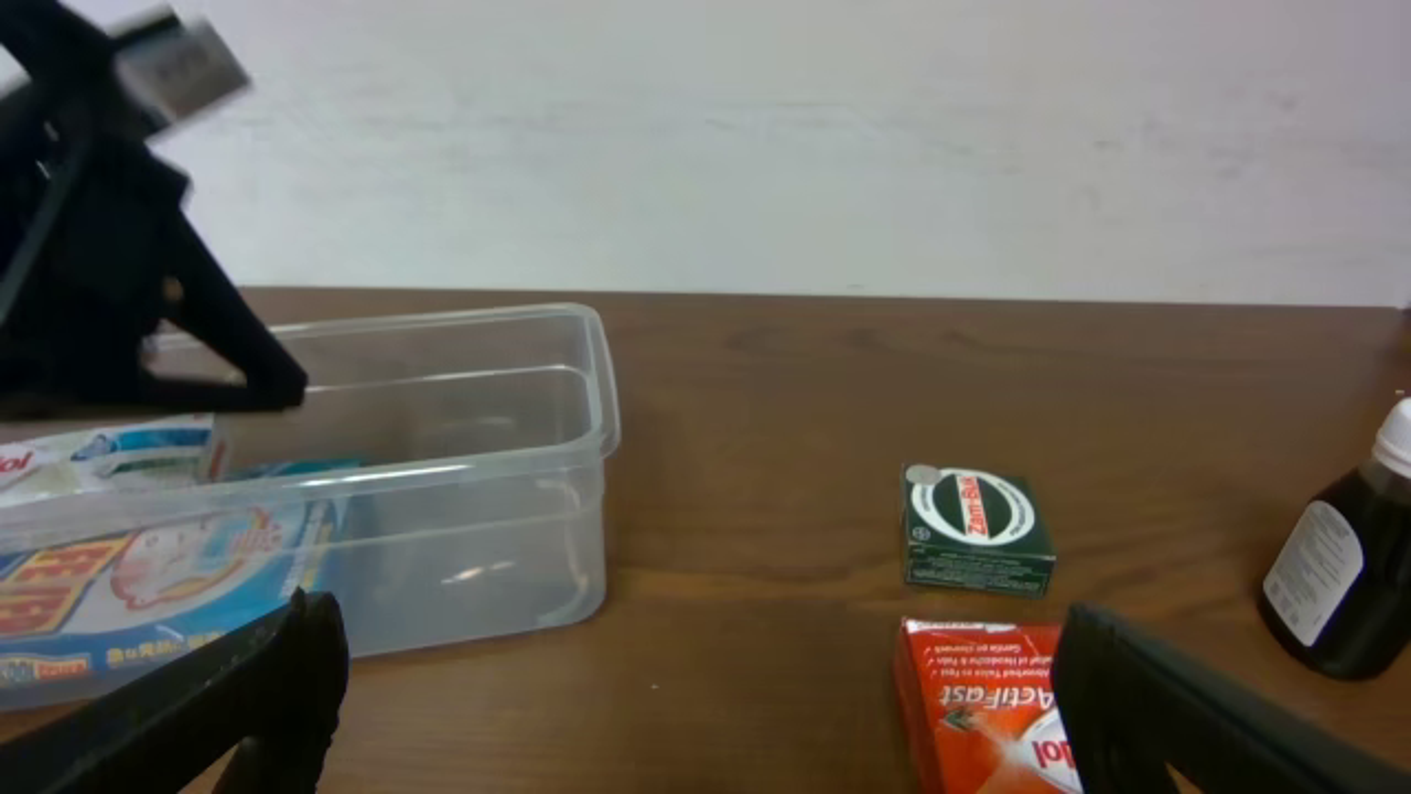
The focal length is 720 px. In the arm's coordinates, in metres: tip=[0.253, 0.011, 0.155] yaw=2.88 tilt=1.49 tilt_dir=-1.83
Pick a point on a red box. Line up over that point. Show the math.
Red box: pixel (986, 737)
Where the gripper would land: below the picture
Offset right in the picture ≈ 0.085 m
Offset up in the picture ≈ 0.078 m
Picture right, in the arm's axes = (cos(yaw), sin(yaw)) = (cos(2.88), sin(2.88)) = (-0.966, 0.259)
Picture up, in the arm's axes = (-sin(yaw), cos(yaw)) = (-0.259, -0.966)
Move = offset right × picture right + offset up × picture up = 0.085 × (-0.966, 0.259) + 0.078 × (-0.259, -0.966) = (-0.102, -0.053) m
Target = tip + move = (0.253, 0.011) + (-0.102, -0.053) = (0.151, -0.042) m
Distance to move = √((-0.102)² + (-0.053)²) = 0.115 m
Lined up already (within 0.02 m)? 0.115 ≥ 0.02, so no
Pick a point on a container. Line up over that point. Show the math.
Container: pixel (488, 570)
Where the gripper would land: below the picture
Offset right in the picture ≈ -0.088 m
Offset up in the picture ≈ 0.143 m
Picture right, in the arm's axes = (cos(yaw), sin(yaw)) = (cos(2.88), sin(2.88)) = (-0.966, 0.259)
Picture up, in the arm's axes = (-sin(yaw), cos(yaw)) = (-0.259, -0.966)
Move = offset right × picture right + offset up × picture up = -0.088 × (-0.966, 0.259) + 0.143 × (-0.259, -0.966) = (0.048, -0.161) m
Target = tip + move = (0.253, 0.011) + (0.048, -0.161) = (0.301, -0.150) m
Distance to move = √(0.048² + (-0.161)²) = 0.168 m
Lined up already (within 0.02 m)? 0.168 ≥ 0.02, so no
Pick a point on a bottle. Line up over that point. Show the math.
Bottle: pixel (1334, 598)
Where the gripper would land: below the picture
Offset right in the picture ≈ 0.237 m
Offset up in the picture ≈ 0.134 m
Picture right, in the arm's axes = (cos(yaw), sin(yaw)) = (cos(2.88), sin(2.88)) = (-0.966, 0.259)
Picture up, in the arm's axes = (-sin(yaw), cos(yaw)) = (-0.259, -0.966)
Move = offset right × picture right + offset up × picture up = 0.237 × (-0.966, 0.259) + 0.134 × (-0.259, -0.966) = (-0.264, -0.068) m
Target = tip + move = (0.253, 0.011) + (-0.264, -0.068) = (-0.011, -0.057) m
Distance to move = √((-0.264)² + (-0.068)²) = 0.273 m
Lined up already (within 0.02 m)? 0.273 ≥ 0.02, so no
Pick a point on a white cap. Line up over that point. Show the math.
White cap: pixel (1394, 437)
Where the gripper would land: below the picture
Offset right in the picture ≈ 0.245 m
Offset up in the picture ≈ 0.149 m
Picture right, in the arm's axes = (cos(yaw), sin(yaw)) = (cos(2.88), sin(2.88)) = (-0.966, 0.259)
Picture up, in the arm's axes = (-sin(yaw), cos(yaw)) = (-0.259, -0.966)
Move = offset right × picture right + offset up × picture up = 0.245 × (-0.966, 0.259) + 0.149 × (-0.259, -0.966) = (-0.275, -0.080) m
Target = tip + move = (0.253, 0.011) + (-0.275, -0.080) = (-0.022, -0.069) m
Distance to move = √((-0.275)² + (-0.080)²) = 0.286 m
Lined up already (within 0.02 m)? 0.286 ≥ 0.02, so no
